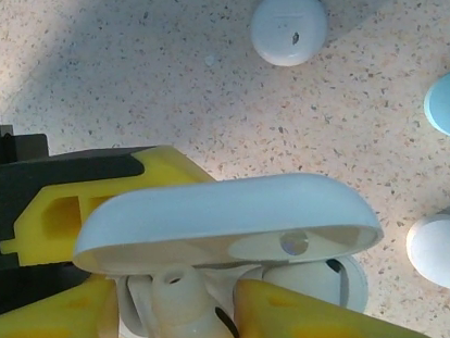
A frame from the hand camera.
Relative to the gripper's fingertips, the more distant of the white charging case at (228, 221) and the white earbud is the white charging case.
In this shot, the vertical image direction of the white charging case at (228, 221) with respect to the small round white case at (288, 27) is down.
Carrying the white earbud to the small round white case at (288, 27) means a horizontal move to the right in the frame.
Compared with the small round white case at (288, 27), the white charging case at (228, 221) is, in distance from the camera, closer.
